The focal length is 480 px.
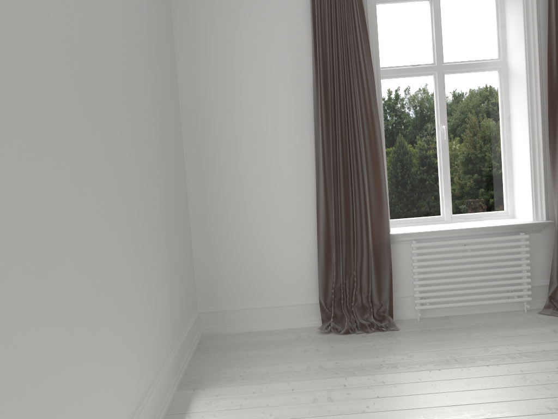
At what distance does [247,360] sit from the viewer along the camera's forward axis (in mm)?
3118

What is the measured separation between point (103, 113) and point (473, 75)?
319 cm

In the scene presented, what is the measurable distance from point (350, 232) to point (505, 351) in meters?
1.27

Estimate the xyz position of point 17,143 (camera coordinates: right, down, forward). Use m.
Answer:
(-0.68, -0.17, 1.26)

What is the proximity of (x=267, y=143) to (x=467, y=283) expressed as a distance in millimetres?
1841

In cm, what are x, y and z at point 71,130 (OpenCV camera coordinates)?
(-69, -26, 162)

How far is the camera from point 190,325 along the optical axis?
3.35m

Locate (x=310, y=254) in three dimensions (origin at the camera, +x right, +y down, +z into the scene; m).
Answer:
(0.24, 0.35, 3.72)

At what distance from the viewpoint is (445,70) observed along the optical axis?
397 centimetres

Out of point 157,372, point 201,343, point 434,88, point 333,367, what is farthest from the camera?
point 434,88

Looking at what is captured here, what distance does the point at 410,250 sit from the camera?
147 inches

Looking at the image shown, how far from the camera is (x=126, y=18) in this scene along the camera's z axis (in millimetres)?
2376

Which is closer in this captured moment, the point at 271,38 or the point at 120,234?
the point at 120,234

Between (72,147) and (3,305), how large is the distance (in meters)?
0.64

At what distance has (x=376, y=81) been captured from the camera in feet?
12.1

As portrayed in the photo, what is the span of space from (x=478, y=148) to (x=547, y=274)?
3.72ft

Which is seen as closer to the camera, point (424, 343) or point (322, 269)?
point (424, 343)

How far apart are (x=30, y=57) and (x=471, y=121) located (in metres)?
3.54

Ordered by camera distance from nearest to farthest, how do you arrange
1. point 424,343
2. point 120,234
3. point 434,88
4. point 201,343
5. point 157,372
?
point 120,234
point 157,372
point 424,343
point 201,343
point 434,88

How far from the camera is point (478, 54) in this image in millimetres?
4003

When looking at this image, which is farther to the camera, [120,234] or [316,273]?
[316,273]

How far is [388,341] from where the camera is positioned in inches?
129

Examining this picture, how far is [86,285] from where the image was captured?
64.6 inches
